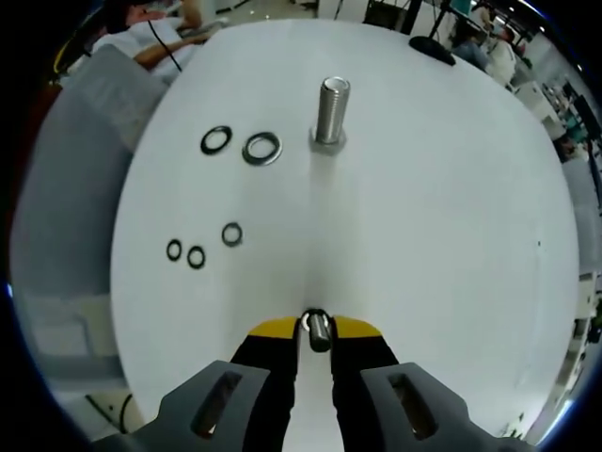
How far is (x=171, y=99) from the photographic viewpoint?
184mm

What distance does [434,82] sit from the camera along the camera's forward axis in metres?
0.198

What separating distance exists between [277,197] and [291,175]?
0.84 inches

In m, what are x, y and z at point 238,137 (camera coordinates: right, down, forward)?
(-0.065, -0.086, 0.164)

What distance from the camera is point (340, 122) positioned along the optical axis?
131mm

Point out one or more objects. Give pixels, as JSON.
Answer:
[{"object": "small bolt", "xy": [319, 330]}]

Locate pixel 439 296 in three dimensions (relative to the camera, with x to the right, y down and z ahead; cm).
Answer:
(11.2, 5.6, 13.6)

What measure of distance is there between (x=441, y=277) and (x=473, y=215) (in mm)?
80

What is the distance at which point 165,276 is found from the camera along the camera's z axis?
0.449ft

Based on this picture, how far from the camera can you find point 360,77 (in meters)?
0.187

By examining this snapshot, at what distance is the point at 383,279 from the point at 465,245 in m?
0.095

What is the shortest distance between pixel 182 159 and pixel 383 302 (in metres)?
0.220

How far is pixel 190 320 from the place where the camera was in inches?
5.11

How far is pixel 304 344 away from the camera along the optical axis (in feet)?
0.423

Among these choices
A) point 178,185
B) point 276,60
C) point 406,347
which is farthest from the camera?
point 276,60

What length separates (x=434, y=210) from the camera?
0.499 ft

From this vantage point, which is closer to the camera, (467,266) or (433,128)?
(467,266)

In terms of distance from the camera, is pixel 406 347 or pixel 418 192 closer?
pixel 406 347
